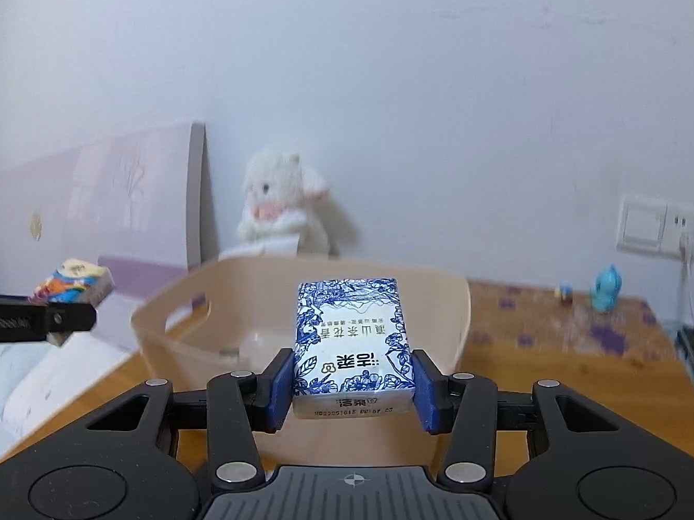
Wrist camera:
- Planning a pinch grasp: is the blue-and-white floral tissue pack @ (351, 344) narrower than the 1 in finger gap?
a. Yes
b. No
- b
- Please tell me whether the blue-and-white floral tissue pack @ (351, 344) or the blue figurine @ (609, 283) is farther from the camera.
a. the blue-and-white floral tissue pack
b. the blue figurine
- b
